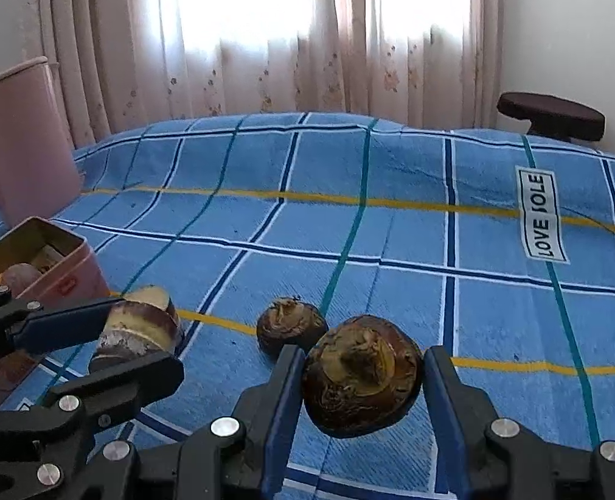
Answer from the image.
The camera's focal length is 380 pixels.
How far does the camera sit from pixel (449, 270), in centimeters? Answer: 23.9 centimeters
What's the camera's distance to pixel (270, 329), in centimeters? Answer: 19.2 centimeters
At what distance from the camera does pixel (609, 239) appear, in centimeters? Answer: 23.6 centimeters
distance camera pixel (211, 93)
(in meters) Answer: 1.127 meters
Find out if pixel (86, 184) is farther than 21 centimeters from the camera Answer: yep
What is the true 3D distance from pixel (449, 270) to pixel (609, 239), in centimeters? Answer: 15.5 centimeters
